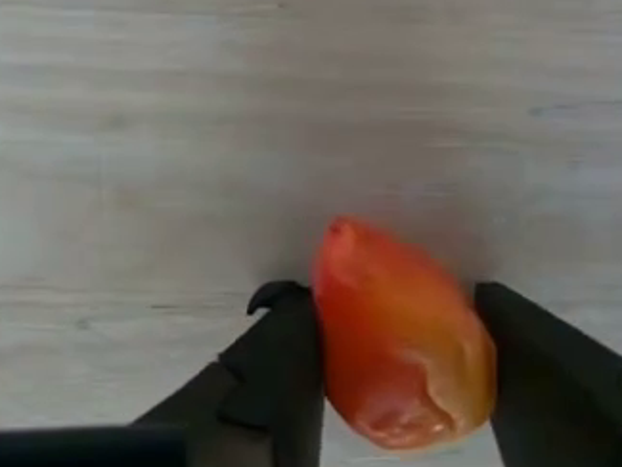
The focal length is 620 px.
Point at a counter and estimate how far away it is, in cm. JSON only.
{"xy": [14, 73], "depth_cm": 9.1}
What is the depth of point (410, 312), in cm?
8.8
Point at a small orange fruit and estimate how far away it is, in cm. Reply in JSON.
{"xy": [400, 335], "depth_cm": 8.7}
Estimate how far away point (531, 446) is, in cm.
8.2
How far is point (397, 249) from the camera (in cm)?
9.3
